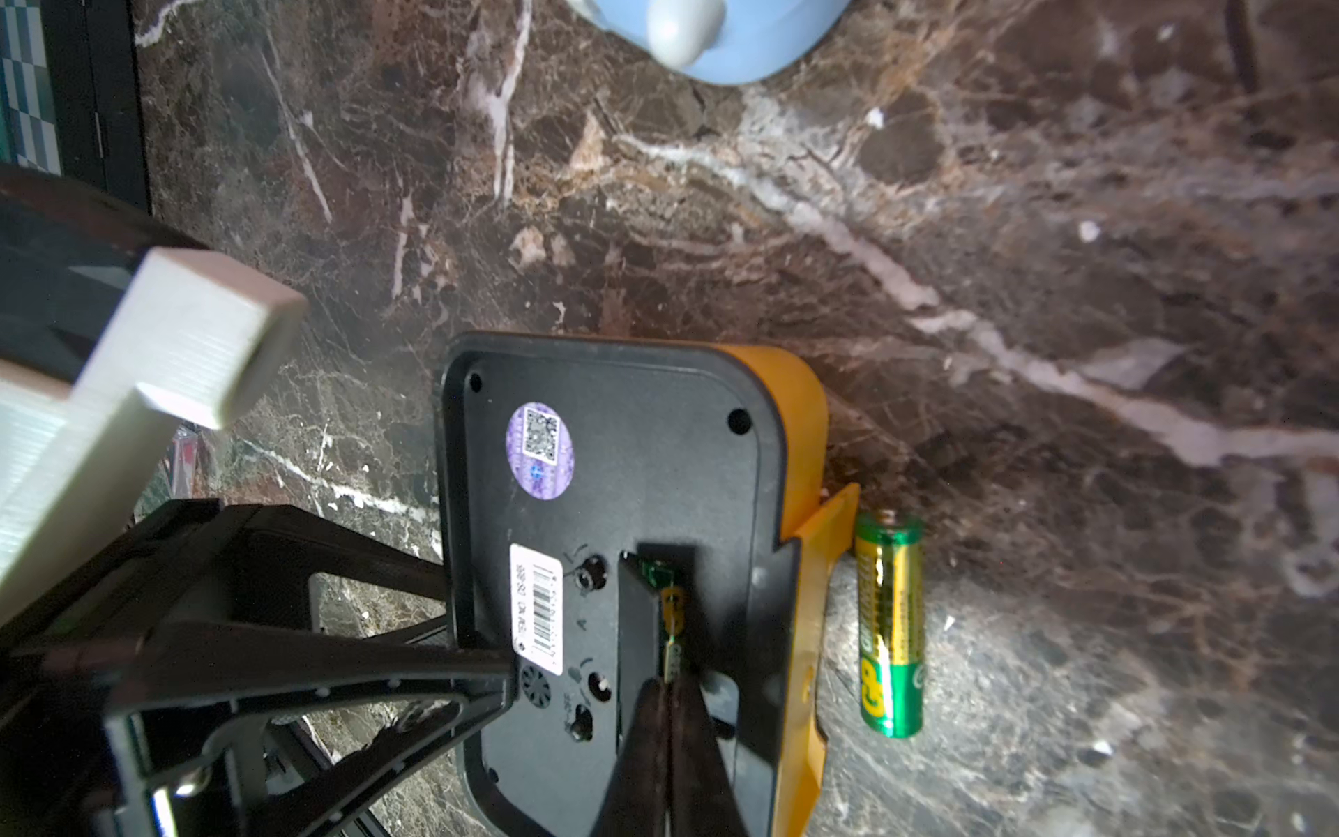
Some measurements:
Prompt: Check the length of the green battery at x=886, y=530. Answer in mm.
Response: 50

